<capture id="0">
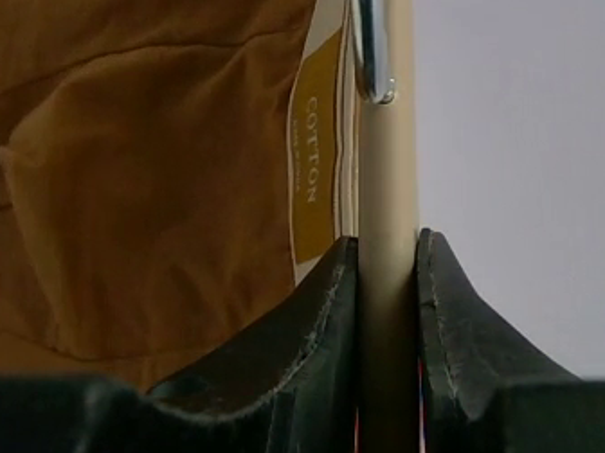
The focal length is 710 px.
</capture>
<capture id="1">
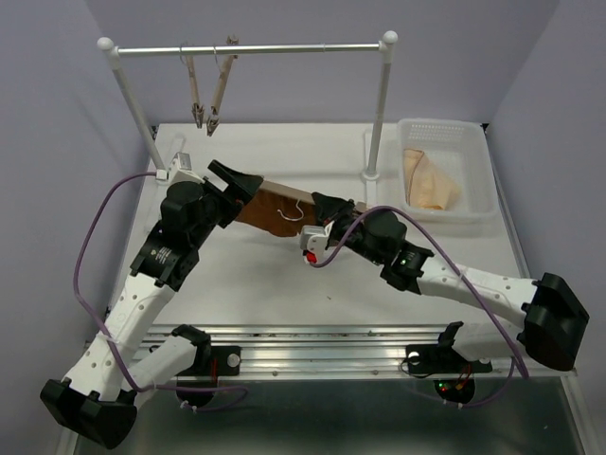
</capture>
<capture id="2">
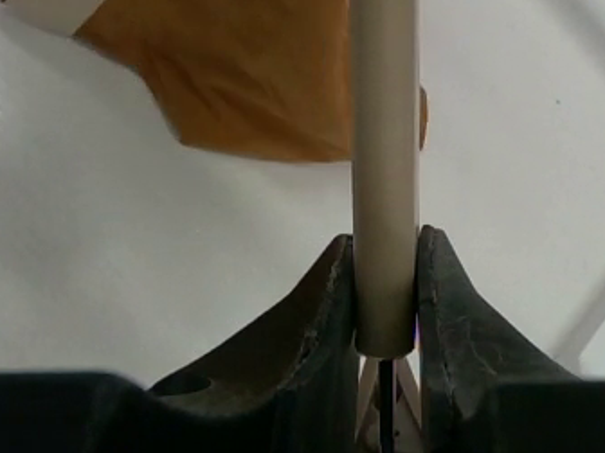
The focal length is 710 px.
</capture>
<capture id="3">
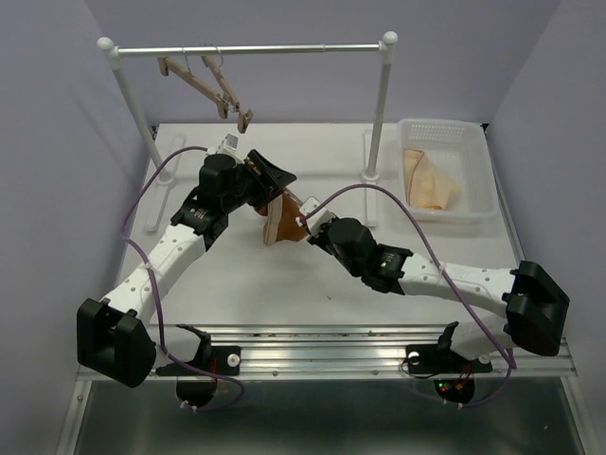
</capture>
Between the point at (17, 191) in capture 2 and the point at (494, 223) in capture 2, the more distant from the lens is the point at (494, 223) in capture 2.
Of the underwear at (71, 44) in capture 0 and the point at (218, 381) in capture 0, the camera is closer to the point at (218, 381) in capture 0.
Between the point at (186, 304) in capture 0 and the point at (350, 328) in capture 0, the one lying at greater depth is the point at (186, 304) in capture 0.
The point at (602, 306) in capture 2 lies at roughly 14.1in from the camera.
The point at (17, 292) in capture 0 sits 9.0in from the camera.
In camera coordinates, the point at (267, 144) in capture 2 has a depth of 12.4in.
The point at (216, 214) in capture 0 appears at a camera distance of 8.4in.
